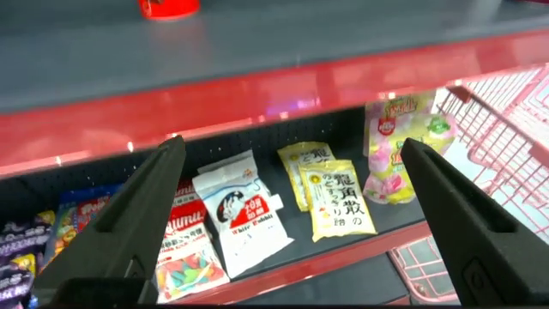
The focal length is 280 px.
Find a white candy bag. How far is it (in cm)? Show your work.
Pixel: (229, 187)
Opposite edges: (218, 169), (262, 260)
Span in pixels = sqrt((262 - 218)^2 + (260 - 169)^2) = 101 px
Actual span: about 20.7 cm
Distance from the camera = focal length * actual span / span in pixels = 280 * 20.7 / 101 = 57.4 cm
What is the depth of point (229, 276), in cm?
51.6
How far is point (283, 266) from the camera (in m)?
0.535
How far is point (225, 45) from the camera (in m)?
0.249
